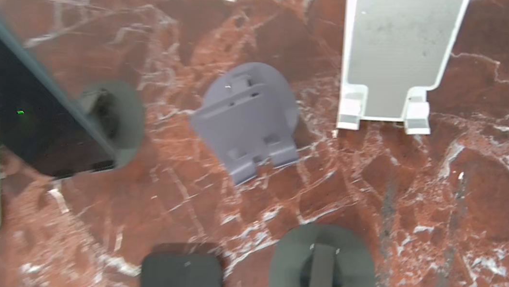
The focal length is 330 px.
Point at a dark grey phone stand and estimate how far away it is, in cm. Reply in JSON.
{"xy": [247, 118], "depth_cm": 22.0}
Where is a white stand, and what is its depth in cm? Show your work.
Position in the image: (404, 12)
Endpoints: (343, 46), (448, 56)
Size in the image = √((448 - 343)² + (56 - 46)²) = 105 px
True size ≈ 6.7 cm
Depth = focal length × true size / size in the image = 330 × 6.7 / 105 = 21.1 cm
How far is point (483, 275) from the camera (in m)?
0.243
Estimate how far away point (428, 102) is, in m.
0.267
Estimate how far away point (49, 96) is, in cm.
20.5
